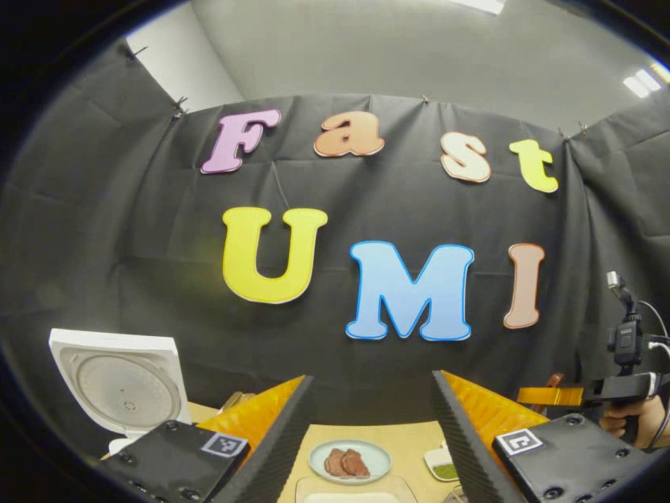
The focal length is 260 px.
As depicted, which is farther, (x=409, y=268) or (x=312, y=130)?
(x=312, y=130)

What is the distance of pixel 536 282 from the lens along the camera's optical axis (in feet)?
2.089

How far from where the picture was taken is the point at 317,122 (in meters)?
0.899

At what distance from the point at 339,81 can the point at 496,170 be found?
2.004 m

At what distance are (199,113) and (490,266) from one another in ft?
4.794

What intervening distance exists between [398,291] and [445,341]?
22.5cm

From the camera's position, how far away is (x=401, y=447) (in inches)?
20.44

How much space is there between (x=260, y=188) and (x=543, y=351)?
1130 millimetres

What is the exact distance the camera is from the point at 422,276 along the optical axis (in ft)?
2.275

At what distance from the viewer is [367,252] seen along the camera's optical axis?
733mm

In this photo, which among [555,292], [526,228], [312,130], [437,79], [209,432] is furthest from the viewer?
[437,79]

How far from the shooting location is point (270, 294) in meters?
0.751

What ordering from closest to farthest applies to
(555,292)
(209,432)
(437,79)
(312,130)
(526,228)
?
(209,432)
(555,292)
(526,228)
(312,130)
(437,79)

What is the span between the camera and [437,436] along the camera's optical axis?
1.803 ft

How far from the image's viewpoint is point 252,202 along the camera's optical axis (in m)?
0.834

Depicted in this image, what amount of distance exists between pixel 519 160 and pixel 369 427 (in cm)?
124.8

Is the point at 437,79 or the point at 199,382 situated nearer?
the point at 199,382

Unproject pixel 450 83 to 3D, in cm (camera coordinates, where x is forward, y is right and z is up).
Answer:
(163.1, 94.5, 173.8)

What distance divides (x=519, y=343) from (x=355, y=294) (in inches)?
22.32

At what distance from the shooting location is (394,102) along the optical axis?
0.884 meters

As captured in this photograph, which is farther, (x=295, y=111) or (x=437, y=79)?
(x=437, y=79)

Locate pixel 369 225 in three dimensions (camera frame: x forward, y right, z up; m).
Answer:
(0.770, 0.105, 0.089)

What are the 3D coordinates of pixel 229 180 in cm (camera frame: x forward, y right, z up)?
(86.0, -39.5, 29.6)
